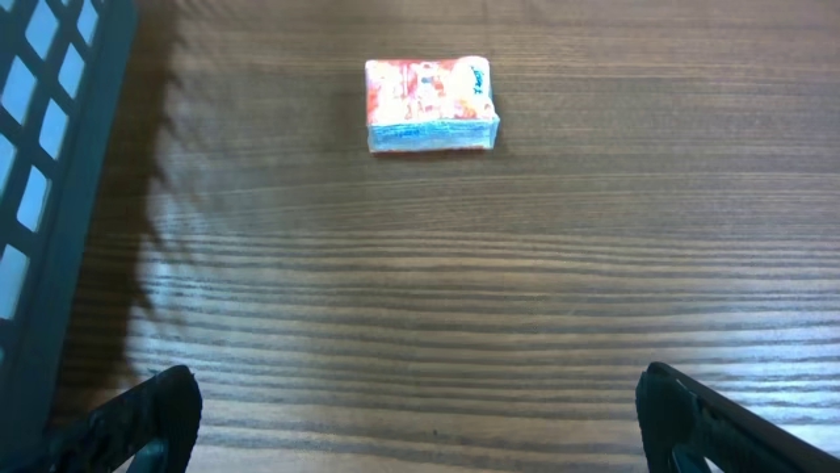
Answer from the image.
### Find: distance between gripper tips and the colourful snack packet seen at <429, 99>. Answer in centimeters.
18.1 centimeters

